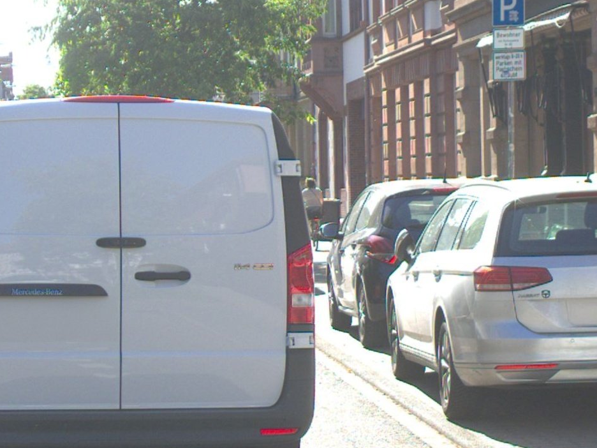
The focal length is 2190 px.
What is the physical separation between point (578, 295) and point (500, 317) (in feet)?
1.63

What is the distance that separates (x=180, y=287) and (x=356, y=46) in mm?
47318

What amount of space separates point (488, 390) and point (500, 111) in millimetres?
25514

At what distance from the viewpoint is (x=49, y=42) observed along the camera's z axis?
45.1 meters

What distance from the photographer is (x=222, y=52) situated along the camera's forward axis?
43.6m

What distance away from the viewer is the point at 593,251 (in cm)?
1278

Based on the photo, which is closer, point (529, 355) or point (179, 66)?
point (529, 355)

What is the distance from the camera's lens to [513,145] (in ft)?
118

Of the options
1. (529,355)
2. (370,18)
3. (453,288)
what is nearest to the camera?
(529,355)

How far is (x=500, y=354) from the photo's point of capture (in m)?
12.9

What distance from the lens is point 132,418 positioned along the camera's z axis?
948 cm

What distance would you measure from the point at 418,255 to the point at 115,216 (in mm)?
6387

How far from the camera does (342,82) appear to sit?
56.5 metres

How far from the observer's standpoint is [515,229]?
13.1 metres

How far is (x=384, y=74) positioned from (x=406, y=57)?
211 inches

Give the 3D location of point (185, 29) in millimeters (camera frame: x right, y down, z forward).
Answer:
(-2367, -4064, 45915)

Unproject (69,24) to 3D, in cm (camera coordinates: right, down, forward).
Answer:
(-473, -410, 4515)

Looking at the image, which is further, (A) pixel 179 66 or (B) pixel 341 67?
(B) pixel 341 67

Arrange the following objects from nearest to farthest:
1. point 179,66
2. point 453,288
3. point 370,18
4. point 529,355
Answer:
point 529,355 < point 453,288 < point 179,66 < point 370,18

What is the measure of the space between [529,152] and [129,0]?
11.8 meters

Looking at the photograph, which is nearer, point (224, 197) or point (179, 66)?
point (224, 197)

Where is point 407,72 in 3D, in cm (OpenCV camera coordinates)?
(234, -323, 4703)

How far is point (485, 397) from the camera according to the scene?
44.0 ft
